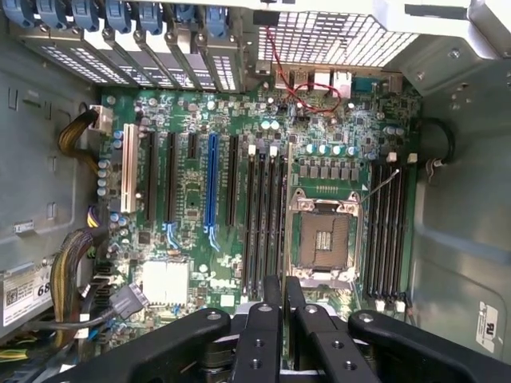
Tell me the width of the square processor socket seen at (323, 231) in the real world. Roughly 4.8 cm.
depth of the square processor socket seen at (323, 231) Roughly 31.7 cm.
